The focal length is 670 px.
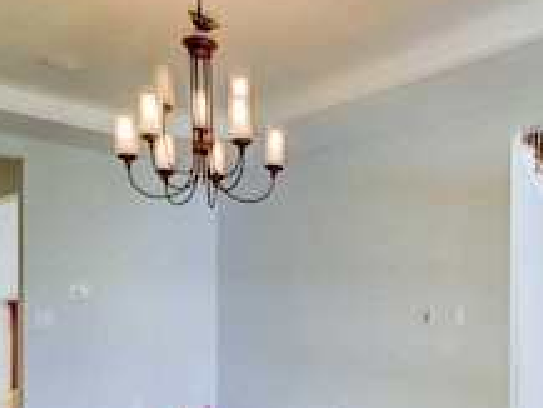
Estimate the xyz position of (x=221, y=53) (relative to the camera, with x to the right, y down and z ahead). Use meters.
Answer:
(-0.23, -0.81, 4.06)

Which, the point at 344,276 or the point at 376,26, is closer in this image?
the point at 376,26

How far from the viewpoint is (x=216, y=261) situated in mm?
6237

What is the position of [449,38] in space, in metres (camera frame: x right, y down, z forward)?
(0.95, -0.86, 3.53)

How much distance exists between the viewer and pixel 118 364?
5.67 m

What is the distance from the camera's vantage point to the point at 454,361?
4058mm

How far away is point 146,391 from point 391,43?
3.58 metres

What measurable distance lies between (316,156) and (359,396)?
1863mm

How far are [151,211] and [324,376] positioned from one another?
2055 mm

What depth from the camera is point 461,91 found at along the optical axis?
3851 mm

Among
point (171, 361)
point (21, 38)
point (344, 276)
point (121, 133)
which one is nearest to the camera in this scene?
point (121, 133)

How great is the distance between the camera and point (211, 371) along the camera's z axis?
609 centimetres

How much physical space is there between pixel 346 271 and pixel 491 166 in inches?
56.9

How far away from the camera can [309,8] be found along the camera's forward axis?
3405 millimetres

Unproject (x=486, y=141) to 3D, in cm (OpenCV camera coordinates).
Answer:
(133, -39, 402)

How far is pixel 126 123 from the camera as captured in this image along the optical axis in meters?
3.20

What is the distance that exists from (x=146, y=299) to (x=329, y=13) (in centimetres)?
325

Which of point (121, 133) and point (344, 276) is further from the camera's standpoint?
point (344, 276)

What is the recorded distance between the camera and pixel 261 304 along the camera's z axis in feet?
18.7

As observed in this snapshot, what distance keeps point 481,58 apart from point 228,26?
129cm

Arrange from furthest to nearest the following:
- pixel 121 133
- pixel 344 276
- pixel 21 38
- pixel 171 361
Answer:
pixel 171 361
pixel 344 276
pixel 21 38
pixel 121 133

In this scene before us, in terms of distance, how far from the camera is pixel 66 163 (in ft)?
18.5

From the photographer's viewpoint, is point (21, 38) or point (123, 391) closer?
point (21, 38)
